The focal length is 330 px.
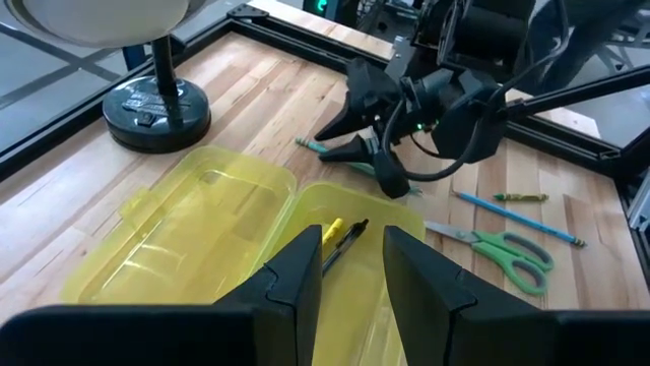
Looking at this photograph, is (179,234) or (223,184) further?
(223,184)

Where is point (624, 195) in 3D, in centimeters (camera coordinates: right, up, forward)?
(47.8, -1.5, 52.4)

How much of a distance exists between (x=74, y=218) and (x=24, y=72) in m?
1.976

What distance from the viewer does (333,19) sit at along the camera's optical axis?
64.27 inches

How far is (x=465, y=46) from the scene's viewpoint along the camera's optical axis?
12.98 inches

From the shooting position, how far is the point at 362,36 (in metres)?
0.701

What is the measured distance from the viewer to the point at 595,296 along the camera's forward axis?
38.9 cm

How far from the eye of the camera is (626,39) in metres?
3.161

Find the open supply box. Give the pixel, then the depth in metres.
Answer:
[234, 229], 0.357 metres

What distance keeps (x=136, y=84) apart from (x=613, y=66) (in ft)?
13.602

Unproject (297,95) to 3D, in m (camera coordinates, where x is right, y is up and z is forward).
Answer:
(-0.049, 0.148, 0.536)

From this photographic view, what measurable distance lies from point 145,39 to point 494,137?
12.22 inches

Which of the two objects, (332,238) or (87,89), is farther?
(87,89)

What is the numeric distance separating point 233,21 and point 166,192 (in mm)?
400

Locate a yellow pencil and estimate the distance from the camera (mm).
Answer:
(331, 228), 372 mm

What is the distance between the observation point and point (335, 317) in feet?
1.037

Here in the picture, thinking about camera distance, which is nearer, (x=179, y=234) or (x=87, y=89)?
(x=179, y=234)

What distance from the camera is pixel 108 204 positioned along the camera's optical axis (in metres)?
0.348

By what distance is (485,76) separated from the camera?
1.042 feet
